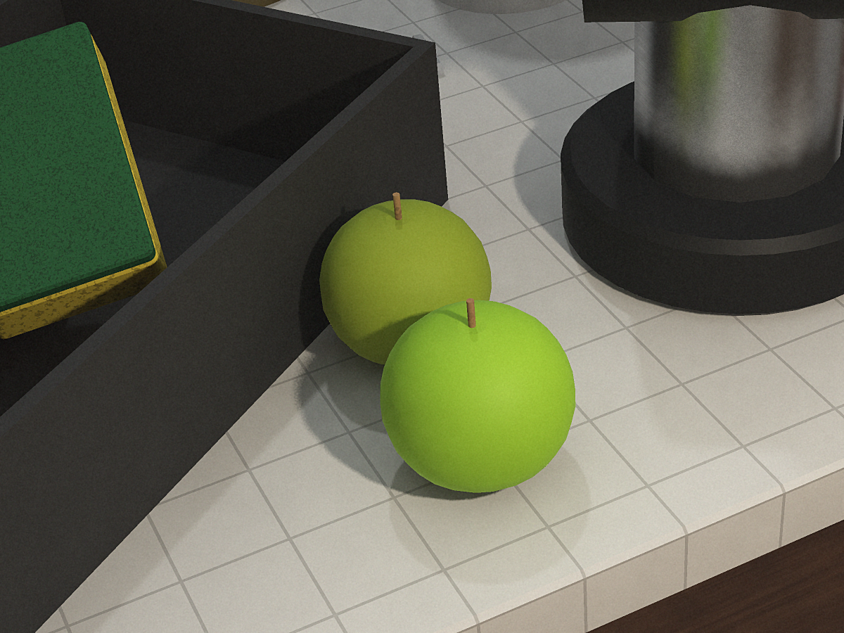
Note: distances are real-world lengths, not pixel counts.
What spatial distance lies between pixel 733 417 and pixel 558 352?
3.11 inches

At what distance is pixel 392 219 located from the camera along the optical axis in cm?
57.4

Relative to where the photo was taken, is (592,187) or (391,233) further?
(592,187)

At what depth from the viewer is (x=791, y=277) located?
0.593m

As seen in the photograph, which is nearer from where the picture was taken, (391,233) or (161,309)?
(161,309)

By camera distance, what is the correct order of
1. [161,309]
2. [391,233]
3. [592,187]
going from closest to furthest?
[161,309] < [391,233] < [592,187]

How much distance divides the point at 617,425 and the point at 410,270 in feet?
0.297

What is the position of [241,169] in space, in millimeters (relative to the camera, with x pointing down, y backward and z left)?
(-65, -712, 80)

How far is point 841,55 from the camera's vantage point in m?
0.589

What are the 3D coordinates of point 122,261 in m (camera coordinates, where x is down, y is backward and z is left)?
(-0.018, -0.546, 0.101)

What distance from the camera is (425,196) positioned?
0.666 m

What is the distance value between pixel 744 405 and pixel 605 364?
5.4cm

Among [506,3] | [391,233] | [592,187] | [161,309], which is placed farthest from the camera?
[506,3]

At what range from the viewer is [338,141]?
23.41 inches

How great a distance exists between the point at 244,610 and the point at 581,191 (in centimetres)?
21.6

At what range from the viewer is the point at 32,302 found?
0.551 meters

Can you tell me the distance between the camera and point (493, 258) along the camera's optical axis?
2.131 feet

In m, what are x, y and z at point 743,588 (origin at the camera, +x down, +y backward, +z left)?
(0.269, -1.595, -0.319)

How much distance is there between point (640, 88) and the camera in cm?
61.0

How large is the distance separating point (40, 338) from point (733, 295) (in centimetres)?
26.6

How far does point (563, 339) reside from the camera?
60.5 centimetres

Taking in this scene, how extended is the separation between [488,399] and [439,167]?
0.616 feet
